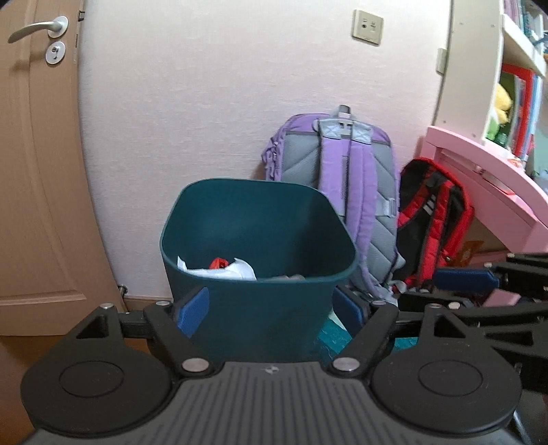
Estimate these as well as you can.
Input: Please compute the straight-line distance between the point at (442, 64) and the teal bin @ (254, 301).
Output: 79.2cm.
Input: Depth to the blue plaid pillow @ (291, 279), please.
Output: Not found.
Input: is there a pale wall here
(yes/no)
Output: Yes.
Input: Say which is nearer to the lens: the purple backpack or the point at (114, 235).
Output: The purple backpack.
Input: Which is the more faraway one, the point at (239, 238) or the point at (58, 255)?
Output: The point at (58, 255).
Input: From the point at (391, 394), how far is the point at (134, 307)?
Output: 100.9cm.
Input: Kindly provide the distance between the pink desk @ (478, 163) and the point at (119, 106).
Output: 85.5cm.
